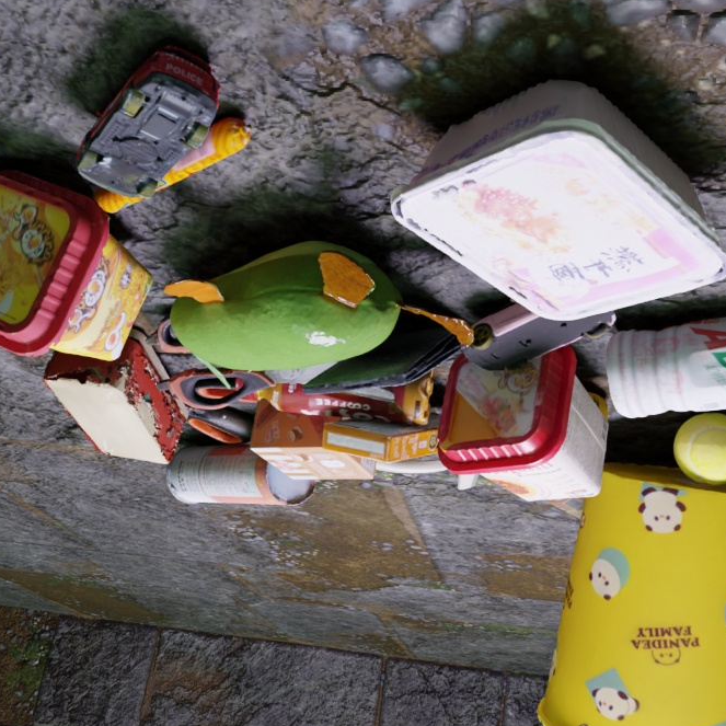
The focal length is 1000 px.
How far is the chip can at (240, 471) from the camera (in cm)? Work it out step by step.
Edges: (166, 480), (315, 482)
Actual size across the view ≈ 17.0 cm
Size in pixels = √((315 − 166)² + (482 − 480)²) = 149 px
Depth = focal length × actual size / size in pixels = 1000 × 17.0 / 149 = 114.1 cm
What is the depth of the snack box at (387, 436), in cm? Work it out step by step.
Edges: (323, 444), (437, 437)
Actual size across the view ≈ 10.6 cm
Size in pixels = √((437 − 323)² + (444 − 437)²) = 114 px
Depth = focal length × actual size / size in pixels = 1000 × 10.6 / 114 = 93.0 cm
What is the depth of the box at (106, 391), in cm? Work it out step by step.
Edges: (76, 355), (162, 464)
Actual size across the view ≈ 13.5 cm
Size in pixels = √((162 − 76)² + (464 − 355)²) = 139 px
Depth = focal length × actual size / size in pixels = 1000 × 13.5 / 139 = 97.1 cm
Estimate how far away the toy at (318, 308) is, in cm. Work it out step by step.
Edges: (195, 356), (461, 319)
Actual size across the view ≈ 19.8 cm
Size in pixels = √((461 − 195)² + (356 − 319)²) = 269 px
Depth = focal length × actual size / size in pixels = 1000 × 19.8 / 269 = 73.6 cm
